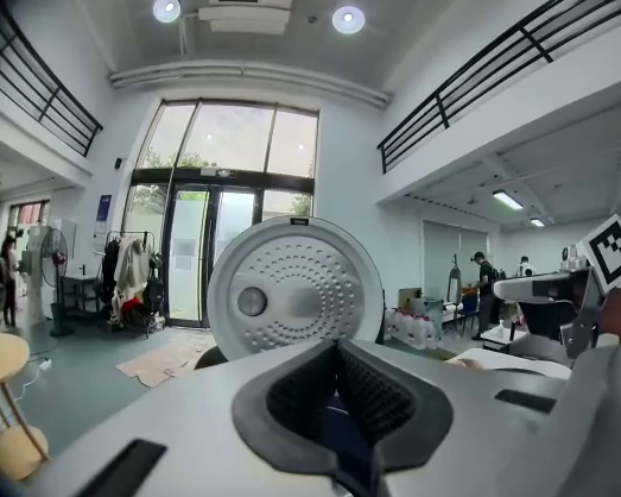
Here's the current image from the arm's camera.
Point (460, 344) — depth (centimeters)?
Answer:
I'd estimate 246.6 cm.
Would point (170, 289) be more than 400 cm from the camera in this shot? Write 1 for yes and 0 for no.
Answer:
0
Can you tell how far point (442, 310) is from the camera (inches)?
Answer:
Close to 112.6 in.
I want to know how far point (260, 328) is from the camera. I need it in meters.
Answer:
Close to 0.268 m.
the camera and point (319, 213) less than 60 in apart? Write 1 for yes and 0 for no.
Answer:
0
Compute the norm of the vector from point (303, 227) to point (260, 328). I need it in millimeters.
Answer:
It comes to 173 mm.
